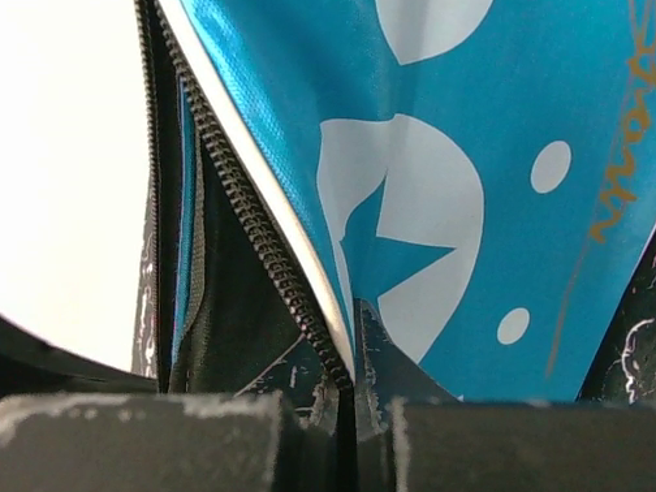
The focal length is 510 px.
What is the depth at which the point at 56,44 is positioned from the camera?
61.9 centimetres

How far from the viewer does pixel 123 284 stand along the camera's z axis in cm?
72.7

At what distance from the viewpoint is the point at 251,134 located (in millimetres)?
93

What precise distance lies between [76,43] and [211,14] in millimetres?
643

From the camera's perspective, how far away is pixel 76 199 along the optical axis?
0.67m

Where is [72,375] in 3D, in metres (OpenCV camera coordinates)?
(-0.115, 0.058, 0.234)

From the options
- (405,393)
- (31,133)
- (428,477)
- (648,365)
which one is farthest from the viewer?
(31,133)

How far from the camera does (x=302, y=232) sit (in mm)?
96

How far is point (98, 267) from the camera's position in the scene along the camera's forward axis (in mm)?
704

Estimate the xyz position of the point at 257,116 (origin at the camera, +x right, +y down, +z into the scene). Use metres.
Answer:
(-0.013, -0.024, 0.094)

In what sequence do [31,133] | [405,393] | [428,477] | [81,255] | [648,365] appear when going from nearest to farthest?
[428,477]
[405,393]
[648,365]
[31,133]
[81,255]

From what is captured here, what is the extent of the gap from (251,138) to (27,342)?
19.3 centimetres

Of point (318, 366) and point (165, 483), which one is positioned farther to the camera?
point (318, 366)

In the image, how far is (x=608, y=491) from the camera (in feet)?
0.10

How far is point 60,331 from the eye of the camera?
27.30 inches

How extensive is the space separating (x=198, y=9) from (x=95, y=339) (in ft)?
2.37

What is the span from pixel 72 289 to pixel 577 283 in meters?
0.66

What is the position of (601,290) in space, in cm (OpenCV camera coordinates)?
(11.7, 1.9, 21.1)

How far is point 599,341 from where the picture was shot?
0.743ft

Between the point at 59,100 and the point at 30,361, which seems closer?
the point at 30,361

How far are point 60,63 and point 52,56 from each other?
0.01 m

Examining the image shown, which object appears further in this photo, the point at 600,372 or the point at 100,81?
the point at 100,81

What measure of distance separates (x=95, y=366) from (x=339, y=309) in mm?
191
